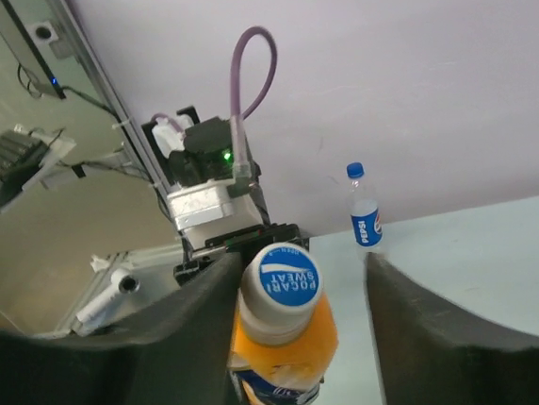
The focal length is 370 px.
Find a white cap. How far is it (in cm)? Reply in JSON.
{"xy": [281, 284], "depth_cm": 15.4}
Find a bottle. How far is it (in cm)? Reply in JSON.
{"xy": [363, 207], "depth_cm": 70.9}
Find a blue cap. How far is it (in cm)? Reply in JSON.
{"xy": [354, 169], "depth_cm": 68.1}
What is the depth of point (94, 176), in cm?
88.0
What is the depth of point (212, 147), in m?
0.32
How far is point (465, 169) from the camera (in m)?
0.89
